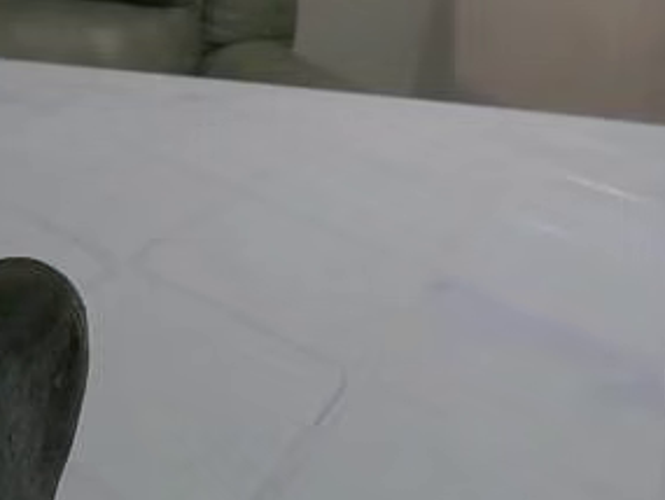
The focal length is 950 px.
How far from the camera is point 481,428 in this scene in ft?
1.08

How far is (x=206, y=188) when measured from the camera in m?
0.49

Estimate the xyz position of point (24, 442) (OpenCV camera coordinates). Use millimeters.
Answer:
(-27, 17, 83)

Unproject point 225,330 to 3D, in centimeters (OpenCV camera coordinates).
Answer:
(-4.0, 3.0, 35.4)

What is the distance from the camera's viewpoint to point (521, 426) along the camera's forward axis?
0.34 metres

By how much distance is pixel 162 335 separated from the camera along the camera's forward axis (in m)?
0.34

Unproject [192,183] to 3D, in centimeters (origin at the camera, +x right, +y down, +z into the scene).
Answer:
(-7.3, -3.5, 48.9)

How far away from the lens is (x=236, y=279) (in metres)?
0.40

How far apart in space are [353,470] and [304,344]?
0.07 meters

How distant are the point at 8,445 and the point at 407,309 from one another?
1.081ft

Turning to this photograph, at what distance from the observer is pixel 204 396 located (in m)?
0.31

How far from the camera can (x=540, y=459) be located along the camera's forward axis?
1.048ft

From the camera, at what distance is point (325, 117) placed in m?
0.73

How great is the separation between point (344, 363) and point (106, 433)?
0.332ft

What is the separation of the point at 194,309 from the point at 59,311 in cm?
27.2

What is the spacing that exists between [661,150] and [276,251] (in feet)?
1.47

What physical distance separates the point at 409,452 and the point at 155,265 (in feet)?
0.47

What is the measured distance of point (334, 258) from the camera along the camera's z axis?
439 mm
